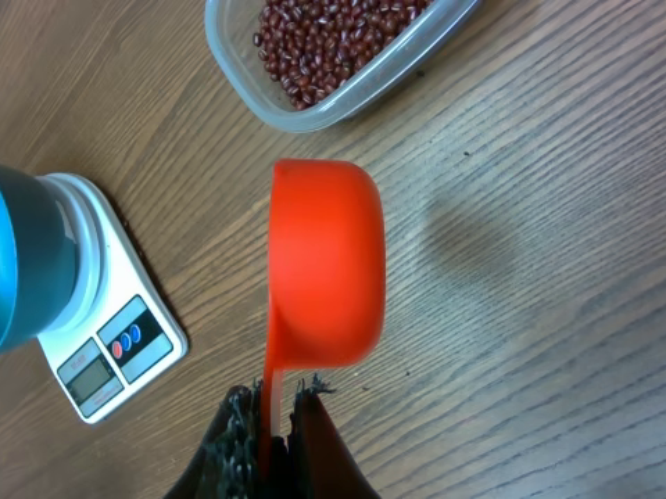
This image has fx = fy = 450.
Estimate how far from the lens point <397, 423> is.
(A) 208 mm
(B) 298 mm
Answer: (B)
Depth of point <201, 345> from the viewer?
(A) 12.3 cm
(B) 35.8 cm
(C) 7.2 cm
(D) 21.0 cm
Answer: (B)
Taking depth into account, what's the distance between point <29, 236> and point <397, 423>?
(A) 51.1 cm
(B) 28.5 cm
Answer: (B)
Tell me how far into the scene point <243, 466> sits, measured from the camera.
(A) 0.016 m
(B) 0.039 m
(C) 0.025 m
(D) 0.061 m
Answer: (D)
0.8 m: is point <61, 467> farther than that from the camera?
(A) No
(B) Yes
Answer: (A)
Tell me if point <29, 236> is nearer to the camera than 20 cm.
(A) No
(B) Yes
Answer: (A)
